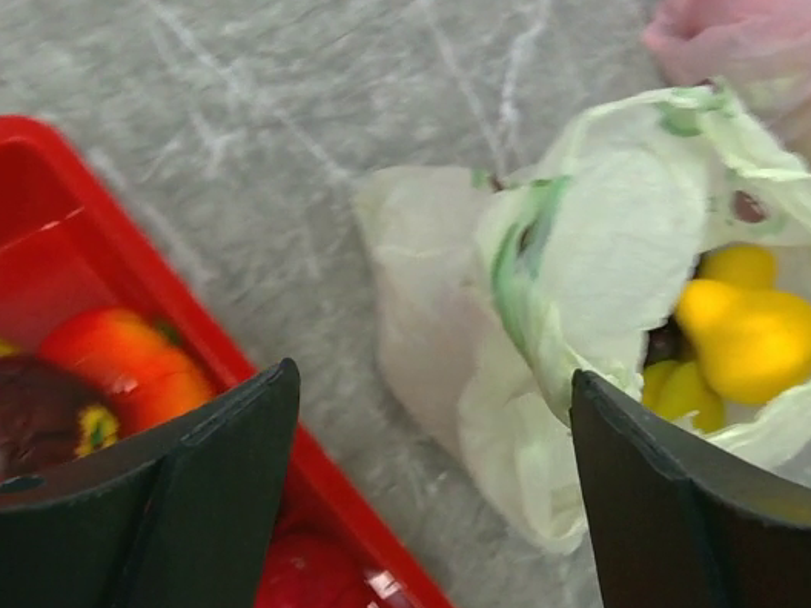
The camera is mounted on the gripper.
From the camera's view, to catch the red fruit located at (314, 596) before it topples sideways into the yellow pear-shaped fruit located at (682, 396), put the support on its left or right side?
right

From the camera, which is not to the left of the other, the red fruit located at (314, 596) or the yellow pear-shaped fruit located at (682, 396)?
the yellow pear-shaped fruit

